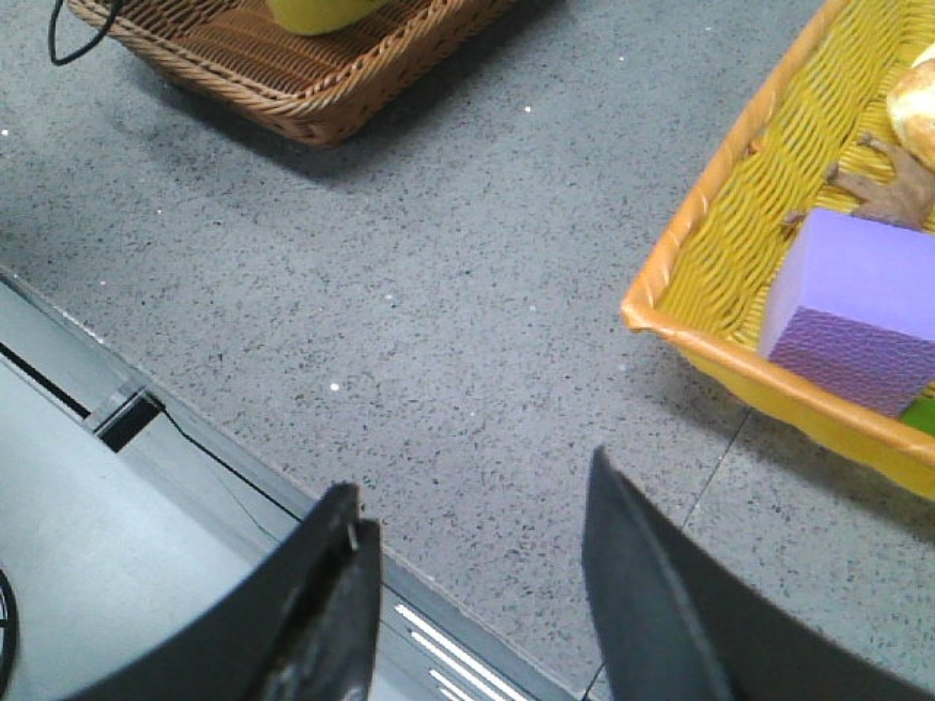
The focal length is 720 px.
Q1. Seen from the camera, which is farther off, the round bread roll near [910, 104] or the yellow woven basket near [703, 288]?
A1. the round bread roll

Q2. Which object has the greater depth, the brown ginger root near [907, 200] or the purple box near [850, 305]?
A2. the brown ginger root

